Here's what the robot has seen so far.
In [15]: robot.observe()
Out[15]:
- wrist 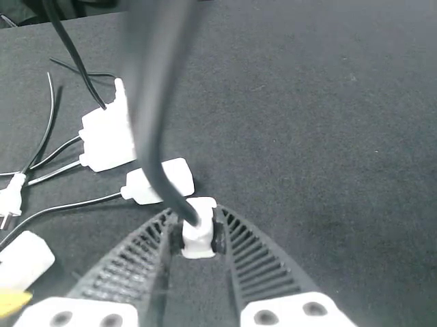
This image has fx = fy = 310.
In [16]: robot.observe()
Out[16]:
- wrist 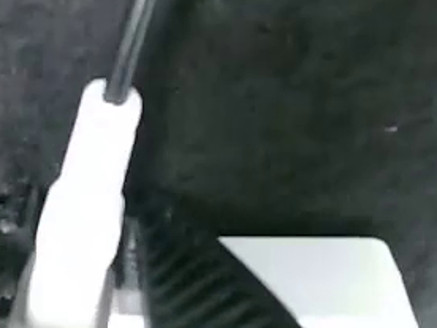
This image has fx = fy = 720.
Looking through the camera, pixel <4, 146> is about 11 centimeters away.
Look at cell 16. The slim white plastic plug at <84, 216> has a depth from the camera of 10 centimeters.
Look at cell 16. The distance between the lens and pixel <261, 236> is 13 centimeters.
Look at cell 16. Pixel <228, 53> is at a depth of 10 centimeters.
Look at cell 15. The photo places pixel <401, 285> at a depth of 20 centimeters.
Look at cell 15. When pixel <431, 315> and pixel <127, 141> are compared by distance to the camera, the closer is pixel <431, 315>.
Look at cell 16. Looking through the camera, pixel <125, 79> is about 9 centimeters away.
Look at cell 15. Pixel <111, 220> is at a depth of 24 centimeters.
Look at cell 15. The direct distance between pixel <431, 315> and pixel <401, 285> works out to 2 centimeters.
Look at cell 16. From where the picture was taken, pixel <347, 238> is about 13 centimeters away.
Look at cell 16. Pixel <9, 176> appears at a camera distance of 11 centimeters.
